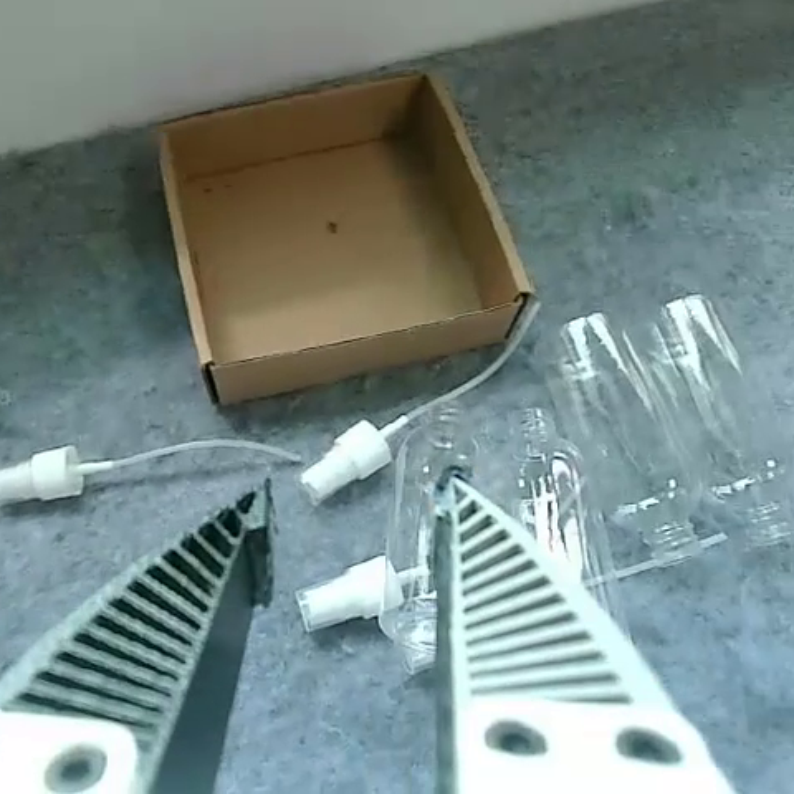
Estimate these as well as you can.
Q: In this image, is the cardboard box @ (334, 248) narrower than 3 inches? Yes or no?
A: no
Q: how far between the cardboard box @ (334, 248) and the bottles @ (616, 412)
In inches, please. Leave out the unit.
A: 6.5
Q: Which is nearest the camera out of the bottles @ (616, 412) and the cardboard box @ (334, 248)?
A: bottles
